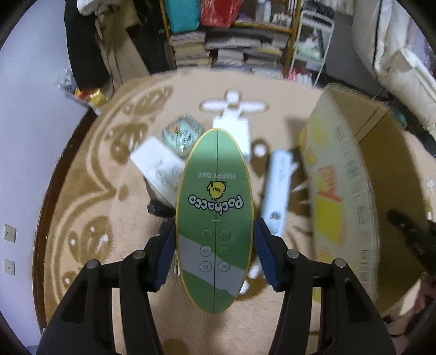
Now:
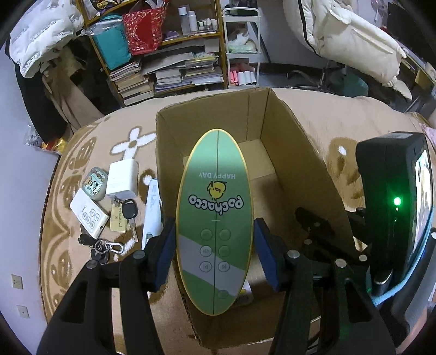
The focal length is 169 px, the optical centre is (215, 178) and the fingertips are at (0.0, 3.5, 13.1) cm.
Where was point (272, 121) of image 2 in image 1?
[383, 132]
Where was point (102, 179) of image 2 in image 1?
[197, 132]
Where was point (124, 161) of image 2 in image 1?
[233, 120]
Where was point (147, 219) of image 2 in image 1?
[274, 195]
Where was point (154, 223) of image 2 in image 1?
[283, 202]
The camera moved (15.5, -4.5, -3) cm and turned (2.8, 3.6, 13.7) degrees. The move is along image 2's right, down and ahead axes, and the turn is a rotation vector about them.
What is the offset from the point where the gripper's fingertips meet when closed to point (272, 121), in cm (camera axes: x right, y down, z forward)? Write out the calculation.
In image 1: (383, 132)
Lens distortion: too large to triangulate
Depth by eye ≈ 21.1 cm
Right of the camera ≈ 7.7 cm
Down from the camera ≈ -7.7 cm
Offset = (right, down, depth) - fingertips = (7.7, -7.7, 21.1) - (0.0, 3.5, 13.1) = (7.7, -11.2, 8.0) cm
Between the fingers? no
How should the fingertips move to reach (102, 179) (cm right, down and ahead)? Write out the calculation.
In image 1: (197, 132)
Lens distortion: too large to triangulate
Depth by eye ≈ 25.5 cm
Right of the camera ≈ -20.4 cm
Down from the camera ≈ 0.1 cm
Offset = (right, down, depth) - fingertips = (-20.4, 0.1, 25.5) - (0.0, 3.5, 13.1) = (-20.4, -3.4, 12.4) cm
Between the fingers? no
